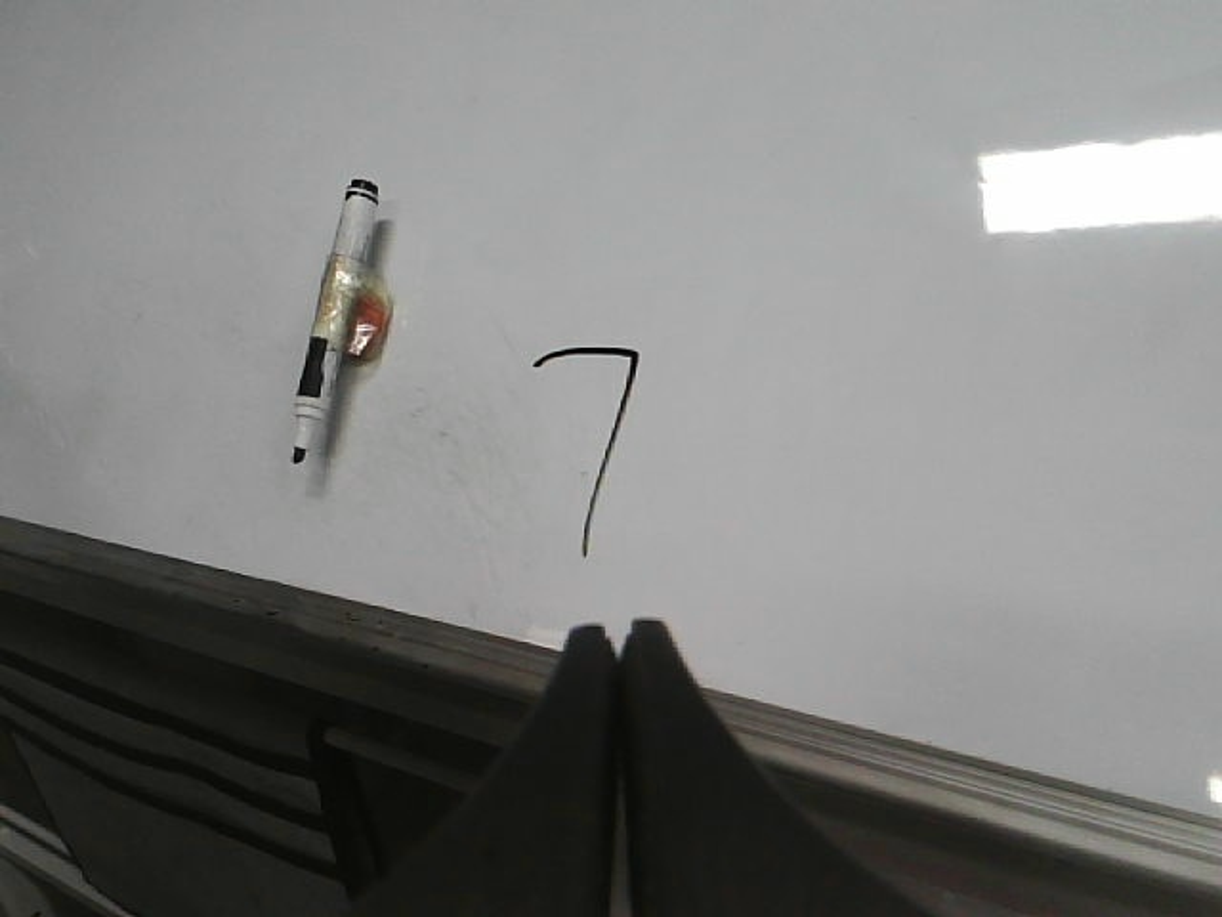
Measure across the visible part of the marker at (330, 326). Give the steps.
Actual size ~ 13.4 cm
Edge pixels: (300, 460), (364, 181)
Size in the image = sqrt((364 - 300)**2 + (460 - 181)**2) = 286 px
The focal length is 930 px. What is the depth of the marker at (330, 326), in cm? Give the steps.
Depth = focal length * actual size / size in the image = 930 * 13.4 / 286 = 43.6 cm
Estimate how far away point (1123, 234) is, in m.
0.295
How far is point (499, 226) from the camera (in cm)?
42.4
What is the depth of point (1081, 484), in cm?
28.1
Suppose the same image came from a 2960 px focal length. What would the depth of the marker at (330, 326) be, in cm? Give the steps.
Depth = focal length * actual size / size in the image = 2960 * 13.4 / 286 = 138.7 cm
